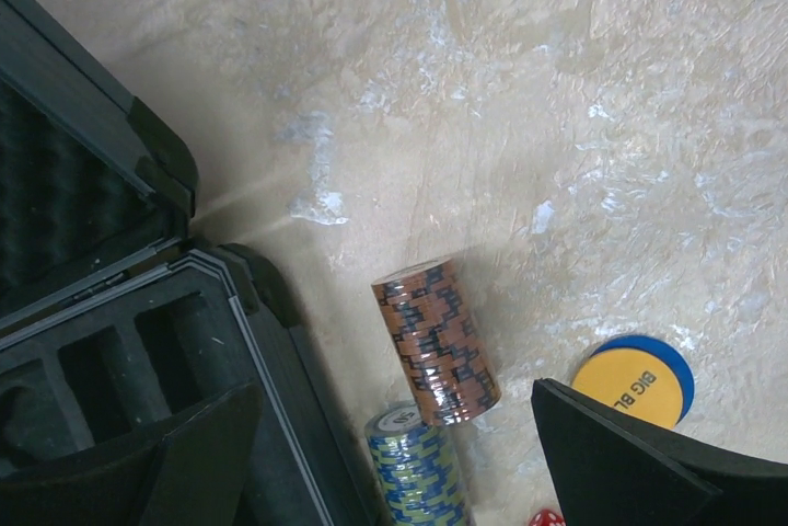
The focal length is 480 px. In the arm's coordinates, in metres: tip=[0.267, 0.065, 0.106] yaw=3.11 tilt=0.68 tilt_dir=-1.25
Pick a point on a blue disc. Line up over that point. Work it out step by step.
Blue disc: pixel (638, 342)
Where the gripper would land: (433, 339)
Gap right in the picture ≈ 0.088 m
Gap up in the picture ≈ -0.005 m
Picture right, in the arm's axes = (cos(yaw), sin(yaw)) = (cos(3.11), sin(3.11)) = (-1.000, 0.032)
Picture up, in the arm's axes = (-sin(yaw), cos(yaw)) = (-0.032, -1.000)
Move = gap right × picture right + gap up × picture up = 0.088 × (-1.000, 0.032) + (-0.005) × (-0.032, -1.000) = (-0.088, 0.008) m
Target = tip + move = (0.267, 0.065) + (-0.088, 0.008) = (0.179, 0.073) m
Distance to move = √((-0.088)² + 0.008²) = 0.088 m
Lined up before the move (within 0.02 m)? 0.088 ≥ 0.02, so no
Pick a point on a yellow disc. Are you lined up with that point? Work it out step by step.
Yellow disc: pixel (625, 378)
Where the gripper would land: (433, 339)
Gap right in the picture ≈ 0.082 m
Gap up in the picture ≈ -0.021 m
Picture right, in the arm's axes = (cos(yaw), sin(yaw)) = (cos(3.11), sin(3.11)) = (-1.000, 0.032)
Picture up, in the arm's axes = (-sin(yaw), cos(yaw)) = (-0.032, -1.000)
Move = gap right × picture right + gap up × picture up = 0.082 × (-1.000, 0.032) + (-0.021) × (-0.032, -1.000) = (-0.081, 0.024) m
Target = tip + move = (0.267, 0.065) + (-0.081, 0.024) = (0.186, 0.089) m
Distance to move = √((-0.081)² + 0.024²) = 0.084 m
Lined up (within 0.02 m)? 0.084 ≥ 0.02, so no
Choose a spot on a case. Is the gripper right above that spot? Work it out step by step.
Case: pixel (106, 320)
Where the gripper would land: (433, 339)
Gap right in the picture ≈ -0.156 m
Gap up in the picture ≈ 0.004 m
Picture right, in the arm's axes = (cos(yaw), sin(yaw)) = (cos(3.11), sin(3.11)) = (-1.000, 0.032)
Picture up, in the arm's axes = (-sin(yaw), cos(yaw)) = (-0.032, -1.000)
Move = gap right × picture right + gap up × picture up = -0.156 × (-1.000, 0.032) + 0.004 × (-0.032, -1.000) = (0.156, -0.009) m
Target = tip + move = (0.267, 0.065) + (0.156, -0.009) = (0.423, 0.056) m
Distance to move = √(0.156² + (-0.009)²) = 0.156 m
Lined up (within 0.02 m)? 0.156 ≥ 0.02, so no
